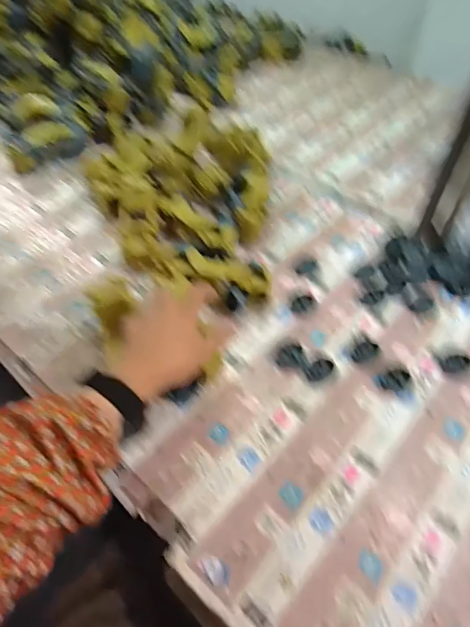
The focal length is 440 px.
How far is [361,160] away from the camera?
0.864m

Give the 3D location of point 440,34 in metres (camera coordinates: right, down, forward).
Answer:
(0.866, -1.175, 1.878)

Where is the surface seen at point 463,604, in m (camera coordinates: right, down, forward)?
(0.209, 0.266, 0.401)

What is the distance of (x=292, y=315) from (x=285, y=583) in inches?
12.79

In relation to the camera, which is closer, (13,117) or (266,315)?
(266,315)

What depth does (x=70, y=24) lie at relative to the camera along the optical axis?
3.081 ft

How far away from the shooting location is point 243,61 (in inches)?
44.26

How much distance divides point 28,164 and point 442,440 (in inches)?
32.62

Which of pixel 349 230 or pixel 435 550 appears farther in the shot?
pixel 349 230

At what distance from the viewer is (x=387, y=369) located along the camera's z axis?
550 mm

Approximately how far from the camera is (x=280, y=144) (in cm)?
93.6

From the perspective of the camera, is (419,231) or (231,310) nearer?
(231,310)

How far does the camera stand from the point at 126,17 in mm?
1026

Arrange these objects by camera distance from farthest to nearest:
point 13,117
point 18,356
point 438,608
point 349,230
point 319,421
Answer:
point 13,117 > point 349,230 > point 18,356 > point 319,421 > point 438,608

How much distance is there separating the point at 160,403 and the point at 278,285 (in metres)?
0.241

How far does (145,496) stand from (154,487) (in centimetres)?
1.4

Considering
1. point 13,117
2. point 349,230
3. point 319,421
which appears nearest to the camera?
point 319,421

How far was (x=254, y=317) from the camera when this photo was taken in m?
0.614

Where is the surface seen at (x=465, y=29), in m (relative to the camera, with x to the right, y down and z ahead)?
(0.923, -1.141, 1.788)

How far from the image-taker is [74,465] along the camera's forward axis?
13.78 inches

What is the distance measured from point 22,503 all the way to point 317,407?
0.327 meters

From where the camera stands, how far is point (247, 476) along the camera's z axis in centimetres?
46.6

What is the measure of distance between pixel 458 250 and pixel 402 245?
3.09 inches
